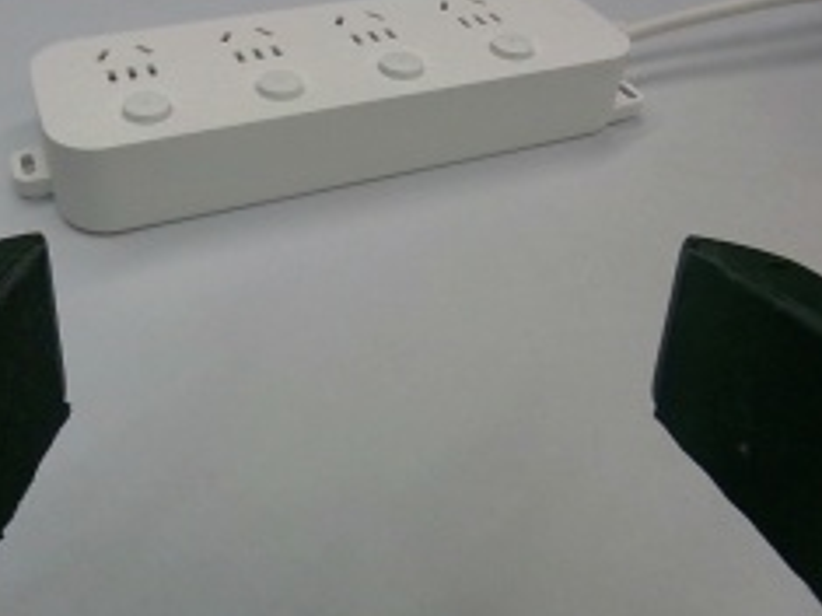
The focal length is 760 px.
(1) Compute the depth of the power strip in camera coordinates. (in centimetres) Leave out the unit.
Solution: 23
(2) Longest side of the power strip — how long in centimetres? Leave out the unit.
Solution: 19
